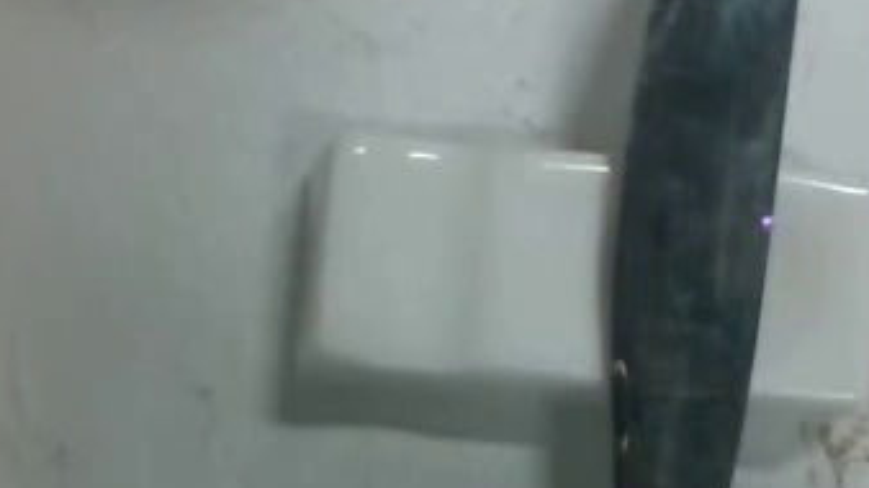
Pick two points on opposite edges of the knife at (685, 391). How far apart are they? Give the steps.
True size: about 1.6 cm
Opposite edges: (612, 382), (747, 400)
Apparent size = sqrt((747 - 612)^2 + (400 - 382)^2) = 136 px
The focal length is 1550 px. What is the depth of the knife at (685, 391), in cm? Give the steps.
Distance = focal length * true size / apparent size = 1550 * 1.6 / 136 = 18.2 cm
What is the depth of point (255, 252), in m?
0.208
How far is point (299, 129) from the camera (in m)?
0.210
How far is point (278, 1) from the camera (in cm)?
21.1
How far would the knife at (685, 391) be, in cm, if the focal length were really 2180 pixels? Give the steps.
Distance = focal length * true size / apparent size = 2180 * 1.6 / 136 = 25.6 cm
